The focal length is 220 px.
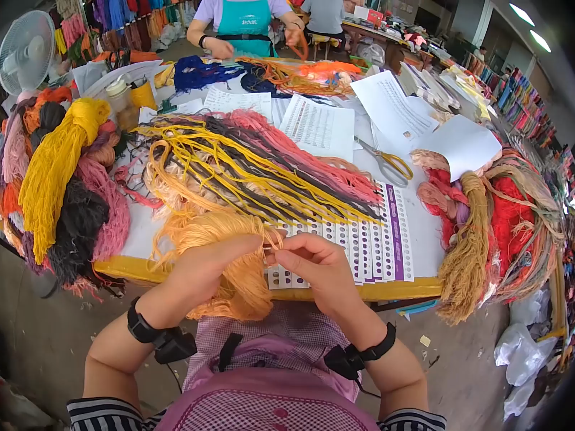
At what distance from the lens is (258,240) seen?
0.818 ft

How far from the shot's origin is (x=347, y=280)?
0.836ft

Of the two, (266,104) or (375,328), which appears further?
(266,104)

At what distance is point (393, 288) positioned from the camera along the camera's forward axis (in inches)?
15.22

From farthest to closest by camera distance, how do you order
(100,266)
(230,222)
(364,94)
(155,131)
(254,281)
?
(364,94)
(155,131)
(100,266)
(254,281)
(230,222)

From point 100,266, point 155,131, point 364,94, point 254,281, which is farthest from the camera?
point 364,94

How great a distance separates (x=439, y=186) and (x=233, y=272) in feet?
1.869

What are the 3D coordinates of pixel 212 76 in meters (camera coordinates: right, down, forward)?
(-0.263, -0.513, 0.664)

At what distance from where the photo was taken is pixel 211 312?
46.6cm

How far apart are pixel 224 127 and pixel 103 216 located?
13.91 inches

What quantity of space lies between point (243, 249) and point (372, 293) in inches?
10.96

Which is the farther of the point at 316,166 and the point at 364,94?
the point at 364,94

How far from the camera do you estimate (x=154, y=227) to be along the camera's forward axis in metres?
0.389

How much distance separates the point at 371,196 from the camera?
47.0 cm

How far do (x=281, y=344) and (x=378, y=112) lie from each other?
708 mm

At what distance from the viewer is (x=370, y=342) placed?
0.816ft

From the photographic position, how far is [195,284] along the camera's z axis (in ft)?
0.686

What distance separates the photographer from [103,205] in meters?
0.353

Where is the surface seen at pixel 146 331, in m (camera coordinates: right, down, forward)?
(-0.170, 0.145, 0.203)

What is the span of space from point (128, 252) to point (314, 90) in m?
0.725

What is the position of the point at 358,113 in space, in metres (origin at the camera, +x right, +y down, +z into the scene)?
(0.244, -0.340, 0.659)

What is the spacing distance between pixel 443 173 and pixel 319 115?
425 millimetres

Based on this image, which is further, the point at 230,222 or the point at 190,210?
the point at 190,210
